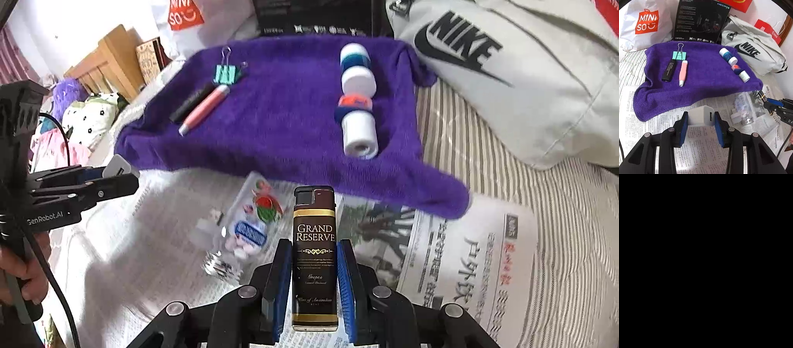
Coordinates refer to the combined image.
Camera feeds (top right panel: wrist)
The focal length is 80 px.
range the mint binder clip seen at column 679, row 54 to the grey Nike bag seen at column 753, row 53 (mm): 317
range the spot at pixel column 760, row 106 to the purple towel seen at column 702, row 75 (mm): 225
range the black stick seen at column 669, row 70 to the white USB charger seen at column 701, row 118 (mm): 156
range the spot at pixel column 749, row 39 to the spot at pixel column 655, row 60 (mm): 404
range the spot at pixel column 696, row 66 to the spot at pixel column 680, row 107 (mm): 134
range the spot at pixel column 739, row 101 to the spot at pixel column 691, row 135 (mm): 135
